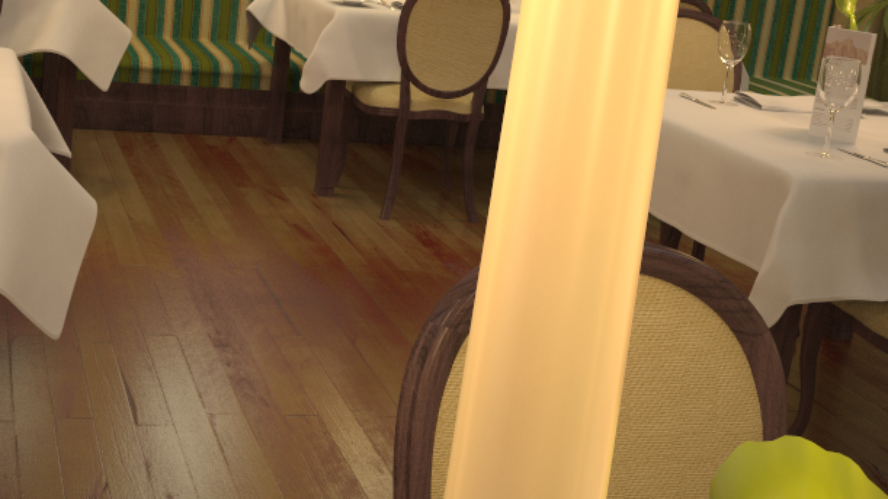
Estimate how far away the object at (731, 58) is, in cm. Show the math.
Edge pixels: (727, 20), (727, 100)
Physical size ≈ 22.4 cm
Size in pixels = 100 - 20 = 80 px
Focal length ≈ 1290 px
Distance from the camera = focal length * physical size / size in pixels = 1290 * 22.4 / 80 = 361.2 cm
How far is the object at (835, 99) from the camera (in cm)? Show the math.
Edge pixels: (841, 56), (827, 157)
Physical size ≈ 23.3 cm
Size in pixels = sqrt((841 - 827)^2 + (157 - 56)^2) = 102 px
Distance from the camera = focal length * physical size / size in pixels = 1290 * 23.3 / 102 = 294.7 cm
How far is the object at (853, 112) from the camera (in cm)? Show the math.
Edge pixels: (854, 30), (833, 143)
Physical size ≈ 28.6 cm
Size in pixels = sqrt((854 - 833)^2 + (143 - 30)^2) = 115 px
Distance from the camera = focal length * physical size / size in pixels = 1290 * 28.6 / 115 = 320.8 cm
